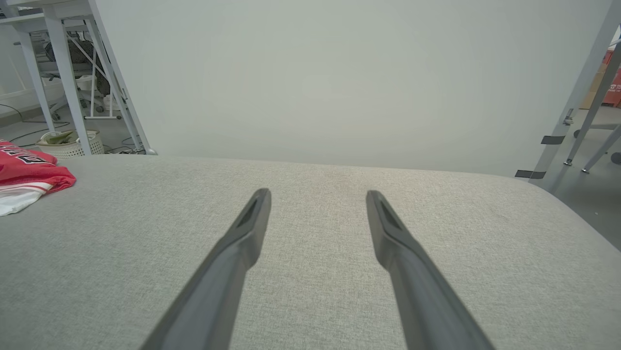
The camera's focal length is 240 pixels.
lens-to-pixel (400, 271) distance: 7 cm
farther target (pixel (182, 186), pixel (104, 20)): pixel (104, 20)
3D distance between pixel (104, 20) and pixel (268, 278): 86 cm
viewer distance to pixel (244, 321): 21 cm
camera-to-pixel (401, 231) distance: 8 cm
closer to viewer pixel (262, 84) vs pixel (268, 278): pixel (268, 278)
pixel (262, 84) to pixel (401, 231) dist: 63 cm
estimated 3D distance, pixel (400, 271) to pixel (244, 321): 19 cm
